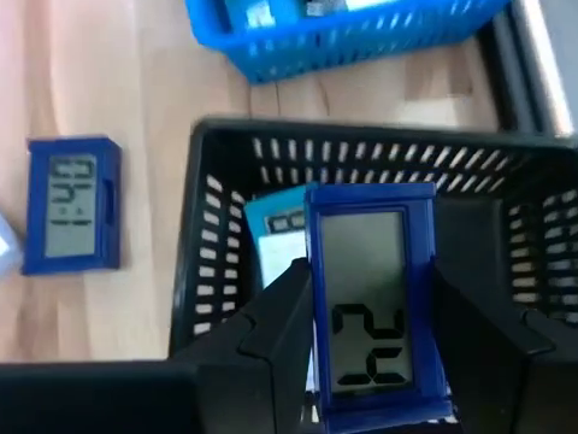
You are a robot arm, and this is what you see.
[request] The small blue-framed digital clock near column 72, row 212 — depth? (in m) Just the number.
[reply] 0.175
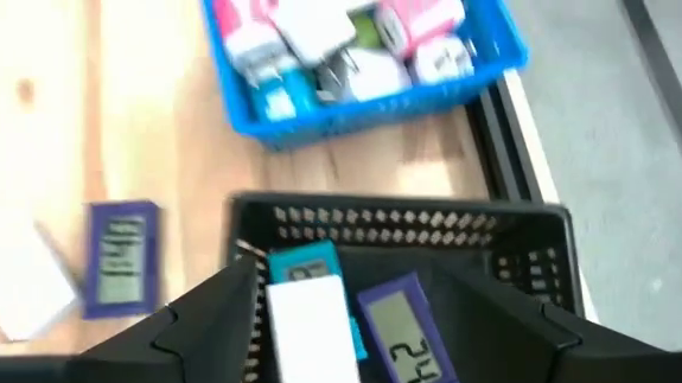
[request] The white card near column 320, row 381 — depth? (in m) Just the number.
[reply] 0.170
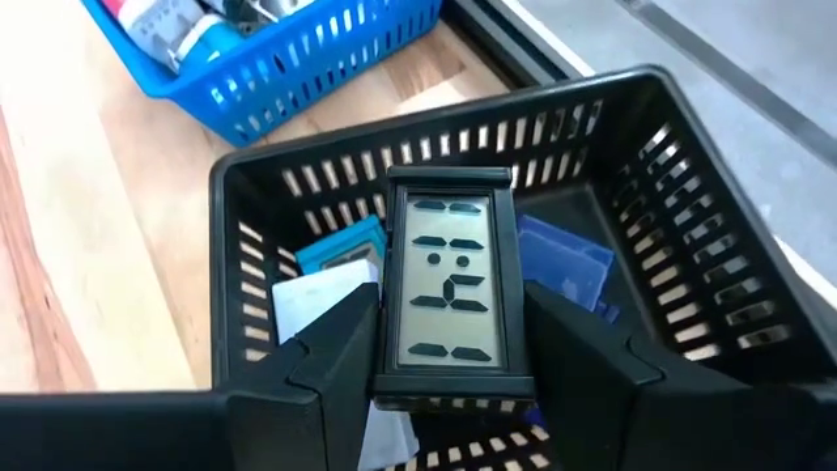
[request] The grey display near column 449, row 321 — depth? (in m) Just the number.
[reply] 0.096
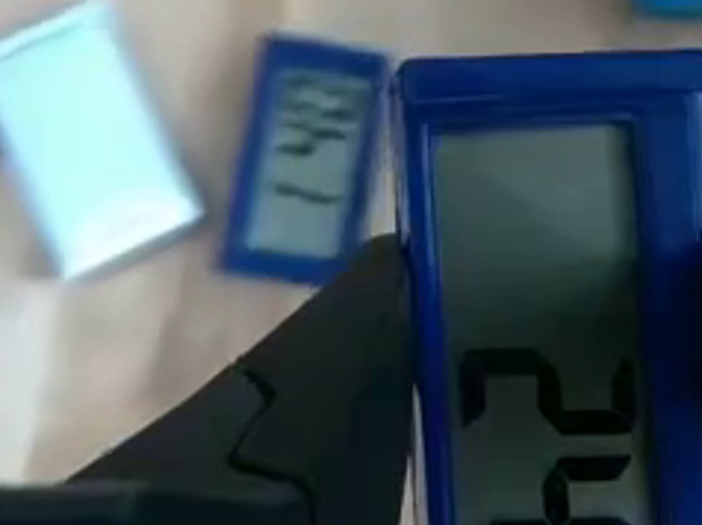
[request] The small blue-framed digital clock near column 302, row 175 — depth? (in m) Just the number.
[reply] 0.242
